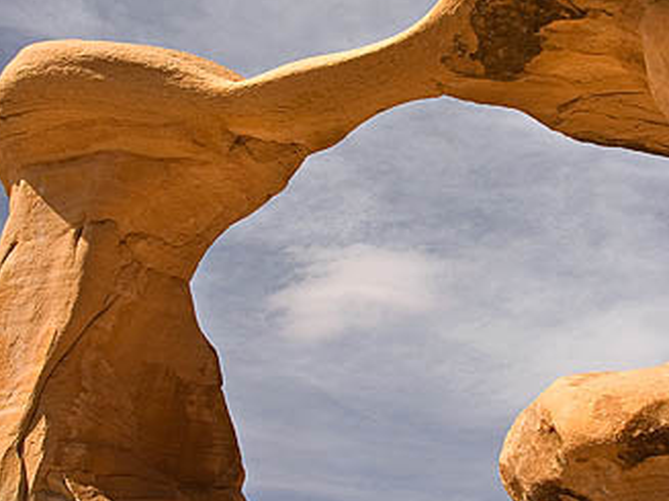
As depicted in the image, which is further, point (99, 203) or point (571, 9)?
point (99, 203)

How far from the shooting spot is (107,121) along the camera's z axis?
6.74 metres

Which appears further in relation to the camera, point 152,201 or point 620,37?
point 152,201

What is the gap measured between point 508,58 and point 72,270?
2997mm

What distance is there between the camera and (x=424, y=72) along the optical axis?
588cm

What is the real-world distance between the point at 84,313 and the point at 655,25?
12.6ft

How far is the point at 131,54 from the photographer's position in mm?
6746

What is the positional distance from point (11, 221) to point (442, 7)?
3.30 meters

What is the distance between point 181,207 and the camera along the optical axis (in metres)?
6.94

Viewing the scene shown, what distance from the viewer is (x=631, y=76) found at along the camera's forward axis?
5.64m

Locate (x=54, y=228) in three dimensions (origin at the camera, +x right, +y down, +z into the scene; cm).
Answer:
(-178, -15, 674)

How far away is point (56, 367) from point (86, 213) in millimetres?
986

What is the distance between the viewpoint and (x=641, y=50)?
517cm

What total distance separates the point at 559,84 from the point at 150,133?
263cm

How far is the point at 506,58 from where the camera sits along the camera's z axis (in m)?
5.59

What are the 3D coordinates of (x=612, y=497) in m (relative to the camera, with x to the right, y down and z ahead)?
(2.53, 2.25, 9.24)

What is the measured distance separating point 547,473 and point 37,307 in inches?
206

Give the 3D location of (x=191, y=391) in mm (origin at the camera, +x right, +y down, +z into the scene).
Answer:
(-971, 962, 7158)

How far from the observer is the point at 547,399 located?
9.73m

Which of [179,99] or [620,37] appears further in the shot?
[179,99]

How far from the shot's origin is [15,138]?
689 centimetres
